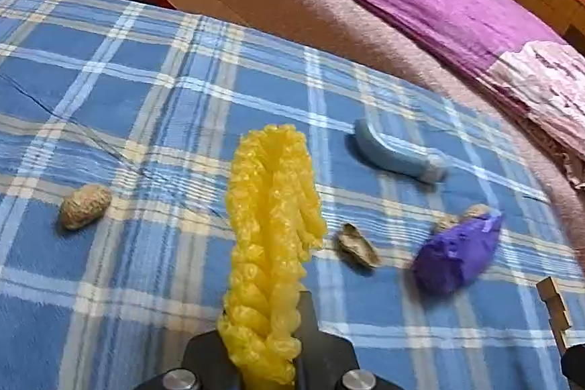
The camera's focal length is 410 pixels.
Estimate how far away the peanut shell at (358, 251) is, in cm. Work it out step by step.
True size ≈ 2.7 cm
Edges: (339, 230), (374, 269)
Size in the image = √((374 − 339)² + (269 − 230)²) = 52 px
Distance from the camera = focal length × true size / size in the image = 410 × 2.7 / 52 = 21.3 cm
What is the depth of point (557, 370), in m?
0.204
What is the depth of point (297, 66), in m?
0.317
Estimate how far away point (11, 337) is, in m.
0.123
